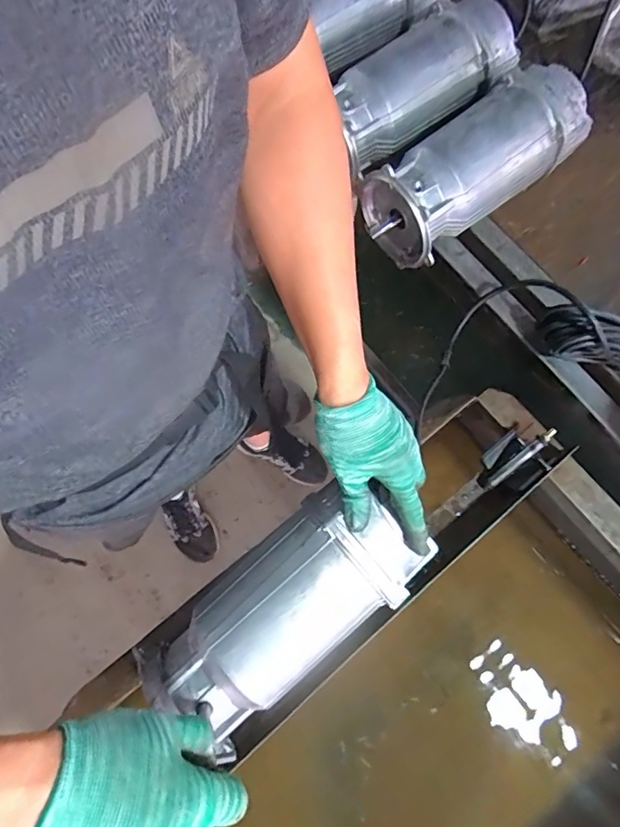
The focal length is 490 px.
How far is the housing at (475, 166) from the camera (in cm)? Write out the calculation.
Opposite edges: (373, 239), (580, 81)
Real span ≈ 34.5 cm
Span in pixels = √((580 - 373)² + (239 - 81)²) = 260 px
Distance from the camera = focal length · real span / span in pixels = 490 · 34.5 / 260 = 65.0 cm
